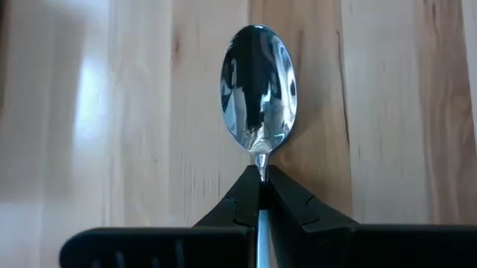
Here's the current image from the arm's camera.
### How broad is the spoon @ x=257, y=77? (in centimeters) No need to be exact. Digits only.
3

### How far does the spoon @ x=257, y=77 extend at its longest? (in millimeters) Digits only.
59

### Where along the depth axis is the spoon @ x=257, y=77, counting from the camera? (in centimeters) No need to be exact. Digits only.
10

